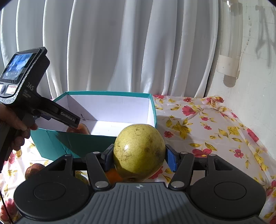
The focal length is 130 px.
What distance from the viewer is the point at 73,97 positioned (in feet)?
1.265

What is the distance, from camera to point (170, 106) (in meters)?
0.555

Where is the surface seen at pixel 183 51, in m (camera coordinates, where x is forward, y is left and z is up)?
(0.512, -0.201, 0.298)

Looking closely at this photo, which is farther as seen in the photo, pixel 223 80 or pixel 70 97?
pixel 223 80

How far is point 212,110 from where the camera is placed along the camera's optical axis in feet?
1.779

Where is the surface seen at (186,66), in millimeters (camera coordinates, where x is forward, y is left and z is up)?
(563, -228, 238)

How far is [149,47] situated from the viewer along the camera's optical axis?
49.8cm

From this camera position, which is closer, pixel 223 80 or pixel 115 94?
pixel 115 94

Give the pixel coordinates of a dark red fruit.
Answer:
[33, 169]

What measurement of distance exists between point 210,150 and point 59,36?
707 millimetres

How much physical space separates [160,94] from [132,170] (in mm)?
568

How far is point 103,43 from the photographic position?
46.5cm

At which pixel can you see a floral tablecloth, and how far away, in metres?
(207, 131), 0.408 metres

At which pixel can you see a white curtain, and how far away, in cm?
[138, 51], 51.4 cm

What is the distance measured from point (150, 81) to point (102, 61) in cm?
23.8

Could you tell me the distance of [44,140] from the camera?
0.214 metres

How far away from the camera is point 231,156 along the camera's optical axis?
11.72 inches

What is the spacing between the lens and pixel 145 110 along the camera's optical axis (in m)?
0.400

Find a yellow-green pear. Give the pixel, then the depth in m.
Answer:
(138, 152), 0.103 m

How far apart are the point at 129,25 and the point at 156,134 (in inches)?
20.10

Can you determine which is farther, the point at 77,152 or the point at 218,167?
the point at 77,152
